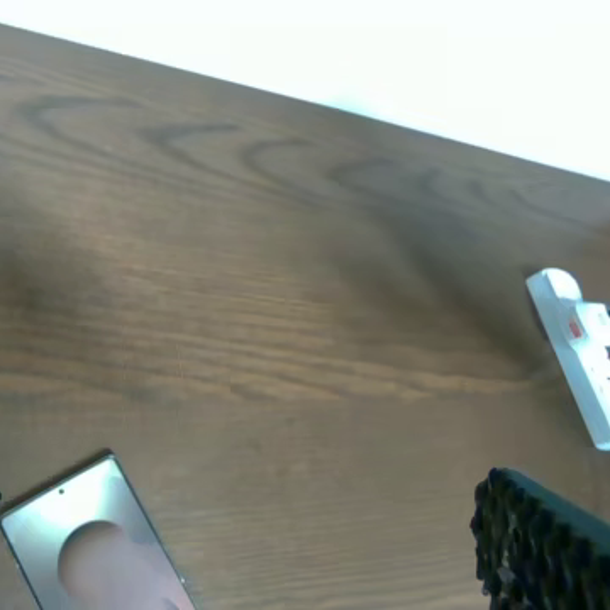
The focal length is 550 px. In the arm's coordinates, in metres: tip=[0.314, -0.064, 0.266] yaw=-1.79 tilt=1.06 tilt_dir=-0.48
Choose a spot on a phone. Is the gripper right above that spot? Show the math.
Phone: at (92, 560)
Going straight down, the gripper lands at: (31, 592)
Error right in the image ~ 0.031 m
Error up in the image ~ 0.019 m
Image right, in the arm's axes = (cos(yaw), sin(yaw)) = (cos(-1.79), sin(-1.79)) = (-0.217, -0.976)
Image up, in the arm's axes = (-sin(yaw), cos(yaw)) = (0.976, -0.217)
Move = error right * image right + error up * image up = 0.031 * (-0.217, -0.976) + 0.019 * (0.976, -0.217) = (0.012, -0.034) m
New position = tip + move = (0.314, -0.064) + (0.012, -0.034) = (0.326, -0.098) m
Length of the move = sqrt(0.012**2 + (-0.034)**2) = 0.036 m
Lined up (within 0.02 m)? 0.036 >= 0.02, so no
